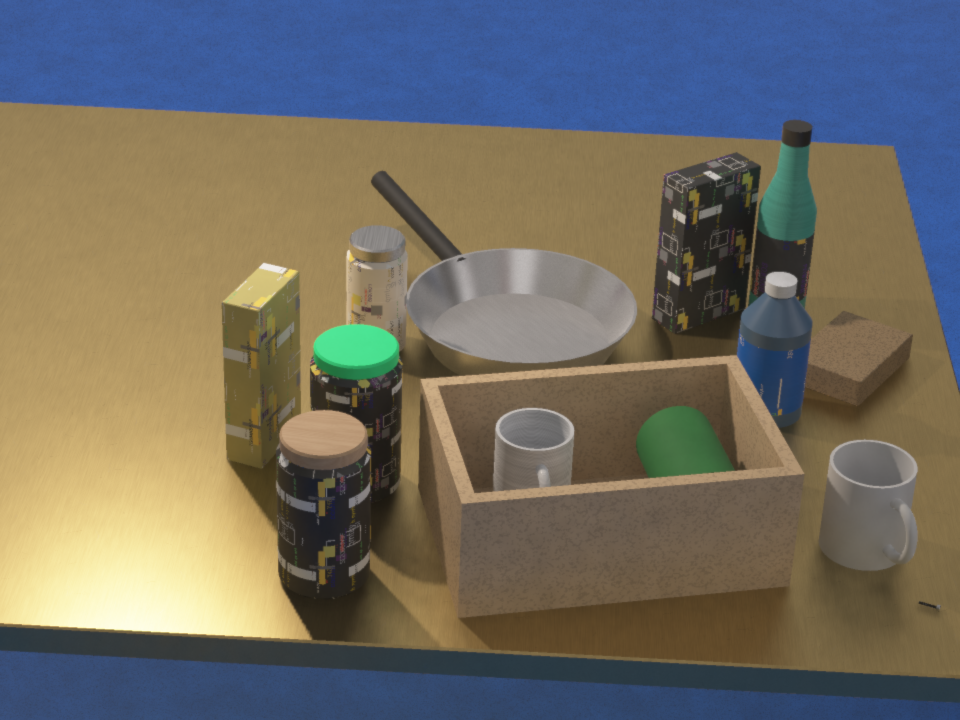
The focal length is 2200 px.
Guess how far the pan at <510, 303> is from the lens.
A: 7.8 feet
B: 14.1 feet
A
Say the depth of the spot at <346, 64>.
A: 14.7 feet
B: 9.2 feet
A
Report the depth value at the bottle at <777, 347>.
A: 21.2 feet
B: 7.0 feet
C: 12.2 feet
B
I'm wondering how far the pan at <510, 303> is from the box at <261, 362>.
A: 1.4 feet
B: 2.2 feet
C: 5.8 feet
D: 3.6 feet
A
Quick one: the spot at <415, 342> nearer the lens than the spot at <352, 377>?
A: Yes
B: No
B
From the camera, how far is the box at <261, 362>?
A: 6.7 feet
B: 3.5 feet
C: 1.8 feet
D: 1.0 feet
A
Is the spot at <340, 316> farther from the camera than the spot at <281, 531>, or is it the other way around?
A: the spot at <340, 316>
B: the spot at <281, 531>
A
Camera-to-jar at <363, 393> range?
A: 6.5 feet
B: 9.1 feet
A
